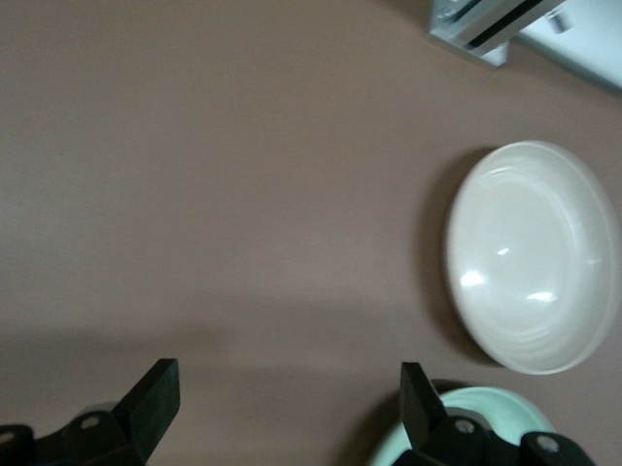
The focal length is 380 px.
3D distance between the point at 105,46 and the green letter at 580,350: not in frame
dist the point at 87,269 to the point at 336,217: 17 centimetres
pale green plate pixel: 511,413
